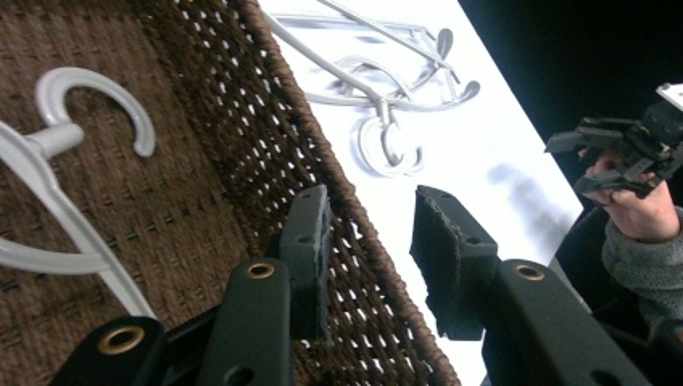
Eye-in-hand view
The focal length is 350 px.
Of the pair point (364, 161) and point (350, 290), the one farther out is point (364, 161).
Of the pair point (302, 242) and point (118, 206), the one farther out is point (118, 206).
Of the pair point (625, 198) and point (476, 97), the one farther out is point (476, 97).
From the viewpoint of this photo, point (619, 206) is 44 cm away.
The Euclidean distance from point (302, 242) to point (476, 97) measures 54 cm.
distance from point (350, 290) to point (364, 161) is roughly 19 cm
